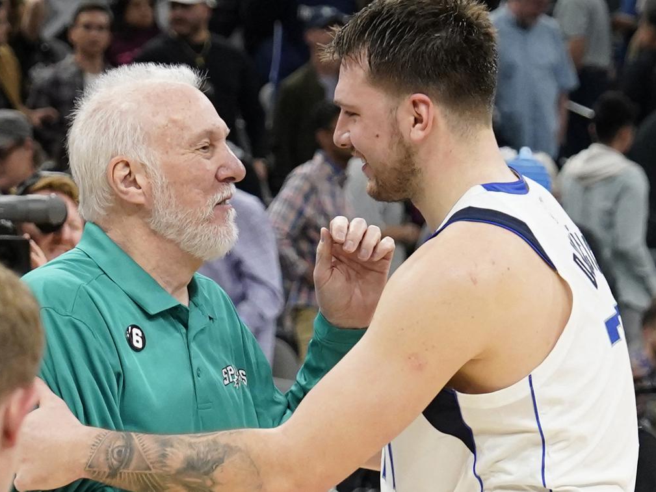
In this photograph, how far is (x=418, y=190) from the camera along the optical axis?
18.0ft

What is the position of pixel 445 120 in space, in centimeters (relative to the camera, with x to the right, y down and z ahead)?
(25, -27, 540)

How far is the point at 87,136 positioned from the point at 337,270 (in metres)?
0.74

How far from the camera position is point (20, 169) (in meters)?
13.0

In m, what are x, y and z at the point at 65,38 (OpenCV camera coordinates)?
(-2.15, -1.70, 20.69)

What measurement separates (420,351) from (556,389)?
12.3 inches

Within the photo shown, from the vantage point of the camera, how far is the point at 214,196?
6.25 meters

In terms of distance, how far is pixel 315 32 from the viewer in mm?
18875

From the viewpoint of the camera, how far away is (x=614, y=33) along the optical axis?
24.3m

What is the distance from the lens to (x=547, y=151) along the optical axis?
19.5 m

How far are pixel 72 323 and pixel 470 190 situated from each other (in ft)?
3.16

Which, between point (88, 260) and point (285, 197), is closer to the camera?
point (88, 260)

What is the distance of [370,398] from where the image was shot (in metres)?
4.93

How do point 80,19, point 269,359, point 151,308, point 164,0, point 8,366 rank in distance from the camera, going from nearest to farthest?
1. point 8,366
2. point 151,308
3. point 269,359
4. point 80,19
5. point 164,0

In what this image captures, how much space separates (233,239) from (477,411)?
4.55ft

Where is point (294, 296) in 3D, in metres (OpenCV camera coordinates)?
(-0.18, 0.28, 13.89)

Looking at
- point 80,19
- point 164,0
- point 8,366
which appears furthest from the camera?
point 164,0

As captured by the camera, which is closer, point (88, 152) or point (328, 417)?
point (328, 417)

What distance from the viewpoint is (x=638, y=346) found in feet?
50.0

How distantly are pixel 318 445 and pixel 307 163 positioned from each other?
30.7 ft

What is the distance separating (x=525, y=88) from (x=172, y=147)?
1318 centimetres

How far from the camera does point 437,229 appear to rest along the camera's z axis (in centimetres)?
530
